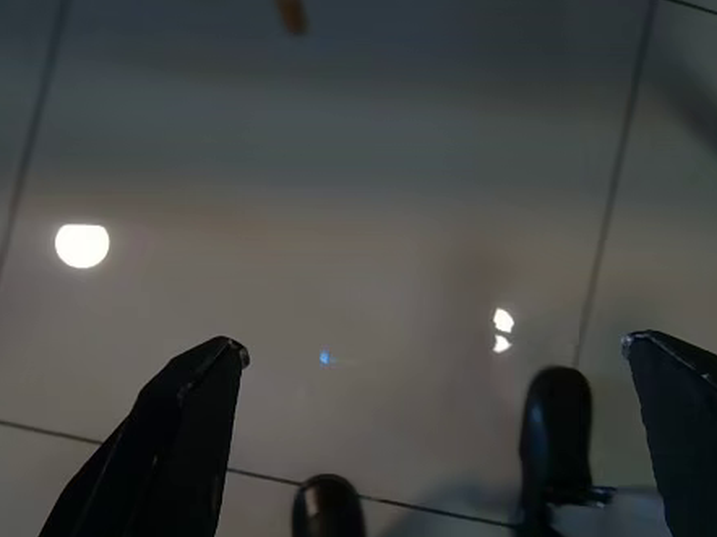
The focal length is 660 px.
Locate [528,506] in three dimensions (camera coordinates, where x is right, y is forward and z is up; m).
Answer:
(0.175, 0.678, -0.247)

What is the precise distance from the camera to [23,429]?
671mm

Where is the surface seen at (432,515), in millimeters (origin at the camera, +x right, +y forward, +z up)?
(77, 689, -258)

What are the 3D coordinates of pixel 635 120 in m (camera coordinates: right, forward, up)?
(0.305, 0.716, 0.163)

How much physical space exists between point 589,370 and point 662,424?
0.639 m

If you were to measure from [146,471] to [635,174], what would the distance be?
2.383 ft

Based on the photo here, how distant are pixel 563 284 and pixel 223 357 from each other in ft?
2.115

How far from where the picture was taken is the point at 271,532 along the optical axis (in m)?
0.678

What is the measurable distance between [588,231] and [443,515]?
13.36 inches

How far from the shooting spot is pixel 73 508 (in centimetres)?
7.3

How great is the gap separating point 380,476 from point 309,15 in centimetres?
50.1

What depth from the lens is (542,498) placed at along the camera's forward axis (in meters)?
0.659

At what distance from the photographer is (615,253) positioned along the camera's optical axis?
0.706m

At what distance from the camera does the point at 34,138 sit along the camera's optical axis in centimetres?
68.8

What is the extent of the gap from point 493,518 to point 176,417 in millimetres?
677

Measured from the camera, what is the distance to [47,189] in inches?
26.96

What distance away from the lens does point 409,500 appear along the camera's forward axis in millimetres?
688

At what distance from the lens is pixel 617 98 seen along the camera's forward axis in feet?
2.353
